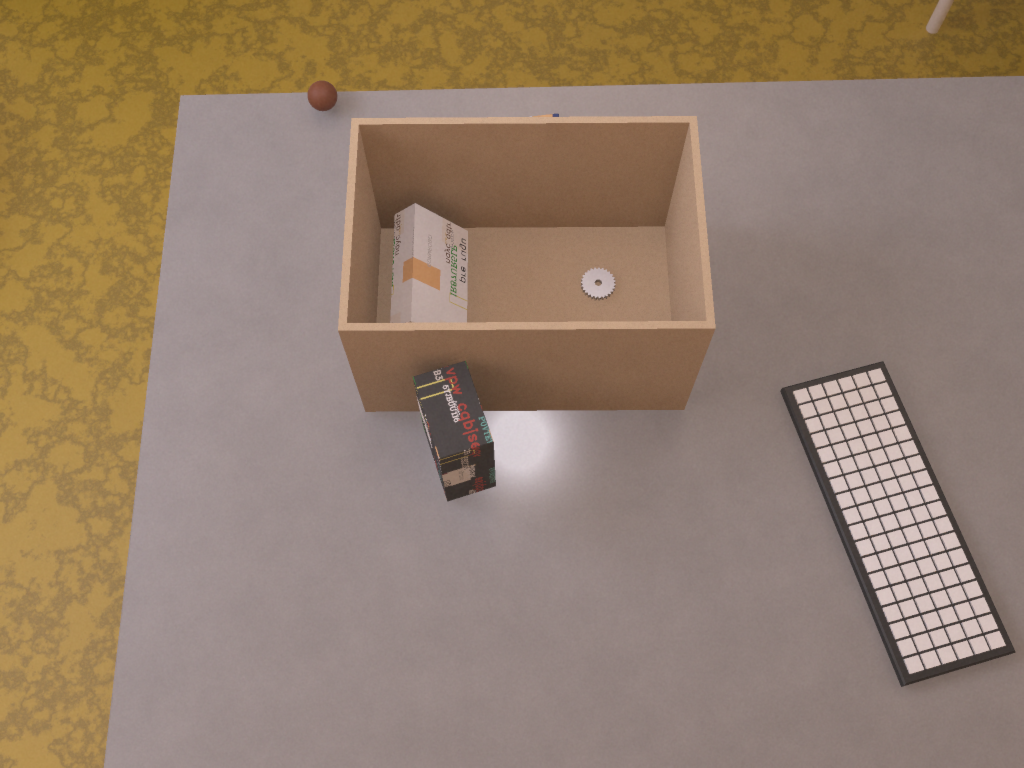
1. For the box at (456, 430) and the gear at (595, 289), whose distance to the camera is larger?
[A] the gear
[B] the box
A
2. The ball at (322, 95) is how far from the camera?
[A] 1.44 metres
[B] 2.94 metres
A
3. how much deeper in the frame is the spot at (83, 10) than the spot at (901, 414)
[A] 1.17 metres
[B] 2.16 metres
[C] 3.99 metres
A
